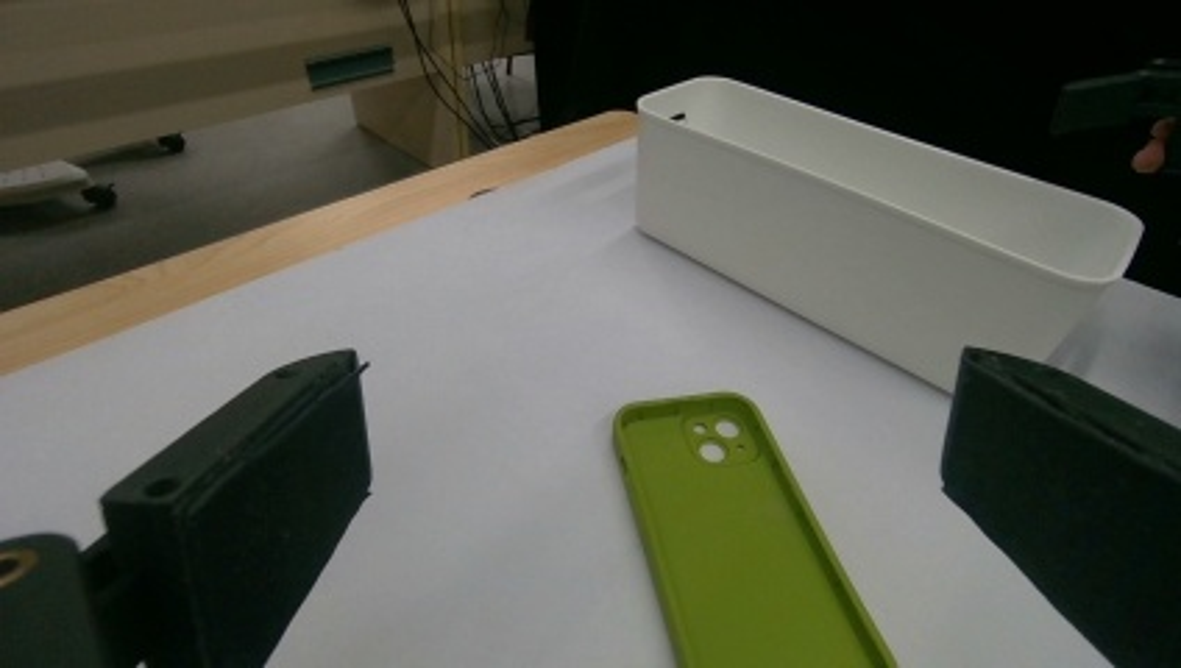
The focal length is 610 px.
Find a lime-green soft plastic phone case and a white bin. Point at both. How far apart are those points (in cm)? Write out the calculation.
Lime-green soft plastic phone case: pixel (761, 605), depth ≈ 23.8 cm
White bin: pixel (931, 254), depth ≈ 30.0 cm
Difference across the image ≈ 17.9 cm
Depth difference = 30.0 - 23.8 = 6.2 cm
Total distance = sqrt(difference across the image^2 + depth difference^2) = sqrt(17.9^2 + 6.2^2) = 18.9 cm
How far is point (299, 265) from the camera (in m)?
0.40
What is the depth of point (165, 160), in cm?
176.6
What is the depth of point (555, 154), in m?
0.59
